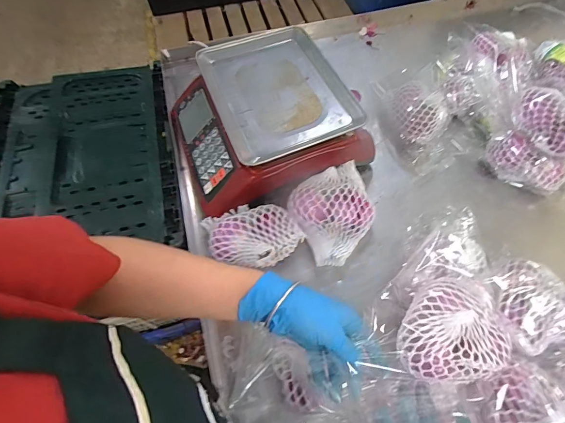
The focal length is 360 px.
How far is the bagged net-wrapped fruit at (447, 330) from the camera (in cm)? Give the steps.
Opposite edges: (396, 341), (512, 341)
Physical span: about 15.2 cm
Apparent span = 512 - 396 = 116 px
Distance from the camera = focal length * physical span / apparent span = 360 * 15.2 / 116 = 47.2 cm
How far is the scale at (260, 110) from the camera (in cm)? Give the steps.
Opposite edges: (183, 152), (352, 92)
Physical span: about 36.1 cm
Apparent span = sqrt((352 - 183)^2 + (152 - 92)^2) = 179 px
Distance from the camera = focal length * physical span / apparent span = 360 * 36.1 / 179 = 72.6 cm
